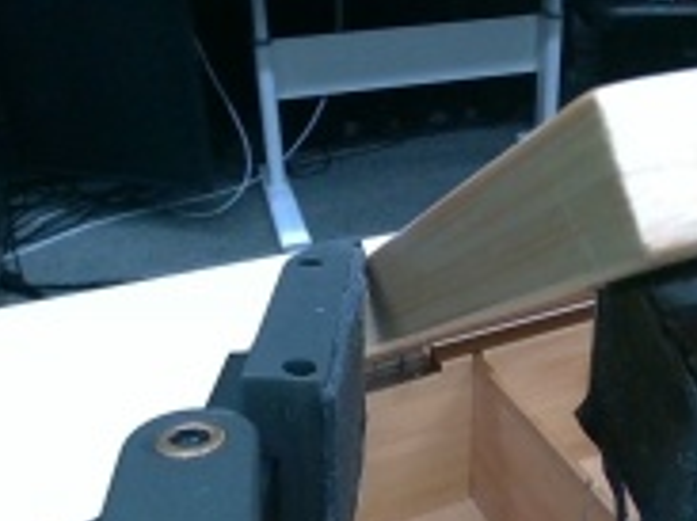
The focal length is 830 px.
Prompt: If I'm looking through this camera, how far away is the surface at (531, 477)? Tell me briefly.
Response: It's 0.26 m away.

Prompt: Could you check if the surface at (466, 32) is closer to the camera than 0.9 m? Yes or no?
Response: no

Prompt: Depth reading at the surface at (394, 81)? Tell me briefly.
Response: Close to 2.14 m.

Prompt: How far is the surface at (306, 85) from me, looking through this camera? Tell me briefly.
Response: It's 2.08 m away.

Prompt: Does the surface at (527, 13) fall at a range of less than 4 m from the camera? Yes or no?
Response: yes

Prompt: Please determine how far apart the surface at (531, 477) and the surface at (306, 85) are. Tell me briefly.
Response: 1.90 m or so.

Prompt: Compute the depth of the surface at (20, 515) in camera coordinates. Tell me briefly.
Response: 0.33 m.

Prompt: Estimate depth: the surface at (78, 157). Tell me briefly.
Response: That's 2.06 m.

